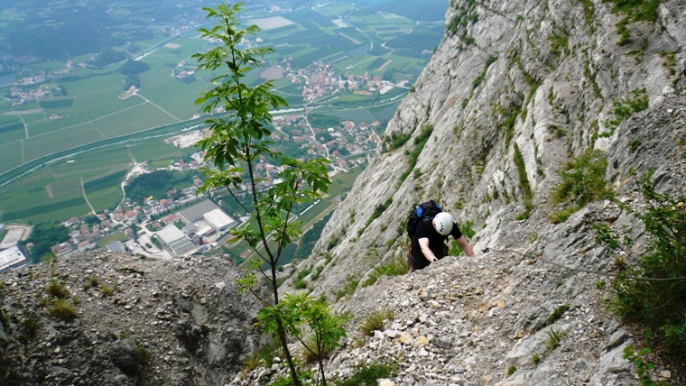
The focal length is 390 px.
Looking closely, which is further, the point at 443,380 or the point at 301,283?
the point at 301,283

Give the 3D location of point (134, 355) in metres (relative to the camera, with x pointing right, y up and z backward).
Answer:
(-4.29, -3.35, -7.95)

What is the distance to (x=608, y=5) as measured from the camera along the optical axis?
15336mm

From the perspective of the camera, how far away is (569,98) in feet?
49.3

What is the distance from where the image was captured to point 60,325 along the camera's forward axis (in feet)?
24.4

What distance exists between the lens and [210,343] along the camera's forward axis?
9555 mm

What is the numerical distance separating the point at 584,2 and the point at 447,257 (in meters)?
15.4

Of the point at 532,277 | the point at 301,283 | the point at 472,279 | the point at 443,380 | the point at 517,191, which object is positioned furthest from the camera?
the point at 301,283

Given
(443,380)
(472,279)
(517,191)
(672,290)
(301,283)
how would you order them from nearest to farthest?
(672,290) → (443,380) → (472,279) → (517,191) → (301,283)

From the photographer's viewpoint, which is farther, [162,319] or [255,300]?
[255,300]

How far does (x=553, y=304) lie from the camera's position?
19.7 feet

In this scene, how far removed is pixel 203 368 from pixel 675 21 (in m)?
16.4

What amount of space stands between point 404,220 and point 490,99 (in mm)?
9031

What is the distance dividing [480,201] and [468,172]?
14.7ft

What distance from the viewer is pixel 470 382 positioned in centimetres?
568

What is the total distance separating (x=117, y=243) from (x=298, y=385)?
80.1 metres

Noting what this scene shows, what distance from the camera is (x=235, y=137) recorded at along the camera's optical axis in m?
4.38

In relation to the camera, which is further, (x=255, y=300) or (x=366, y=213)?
(x=366, y=213)

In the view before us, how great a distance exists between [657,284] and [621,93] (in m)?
10.3

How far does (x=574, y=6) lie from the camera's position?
18688mm

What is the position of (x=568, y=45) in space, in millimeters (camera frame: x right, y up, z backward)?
(10403, 6817, -17859)

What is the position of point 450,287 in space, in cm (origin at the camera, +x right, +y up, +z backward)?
(236, -206, -845)

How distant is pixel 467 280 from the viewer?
8602mm
